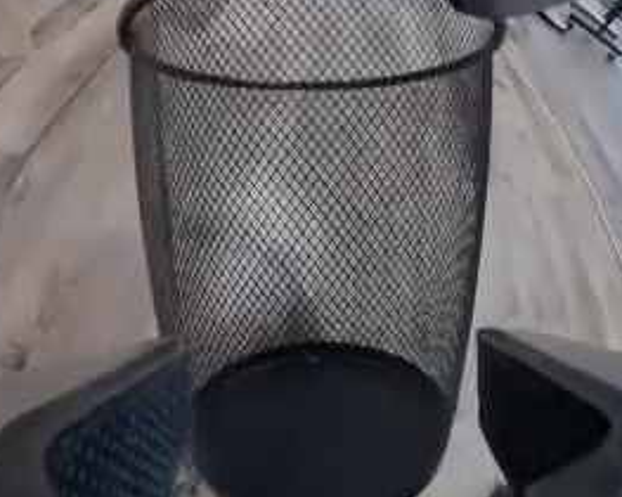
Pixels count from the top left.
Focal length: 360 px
What is the distance between the camera and the surface at (62, 209)? Answer: approx. 333 millimetres
So how far away from us is the surface at (117, 320) in this picture? Answer: approx. 316 millimetres
Where along the depth axis is the surface at (173, 358), counting from the camera? Answer: approx. 80 millimetres
Tell me which of the surface at (611, 226) and the surface at (112, 254) is more distant from the lens. Answer: the surface at (611, 226)
Distance of the surface at (608, 93) from the lens? Answer: approx. 1312 millimetres
Give the depth of the surface at (143, 266) relative to the camera. Answer: approx. 345 millimetres
How long would a straight line from the surface at (611, 226) to the surface at (62, 209) be? Answer: approx. 1041 millimetres
